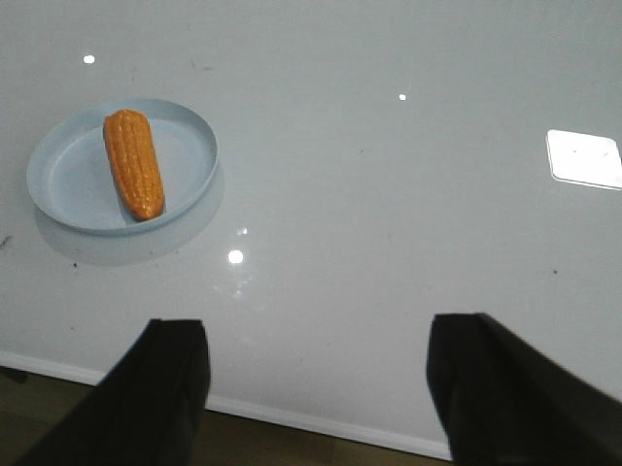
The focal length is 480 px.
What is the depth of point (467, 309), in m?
0.415
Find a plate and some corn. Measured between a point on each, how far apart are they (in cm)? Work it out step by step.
Plate: pixel (68, 180), depth ≈ 49.4 cm
Corn: pixel (134, 162), depth ≈ 45.9 cm
Gap across the image ≈ 8.1 cm
Depth gap = 49.4 - 45.9 = 3.5 cm
Distance = √(gap across the image² + depth gap²) = √(8.1² + 3.5²) = 8.8 cm
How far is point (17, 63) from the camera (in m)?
0.613
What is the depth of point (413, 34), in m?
0.680
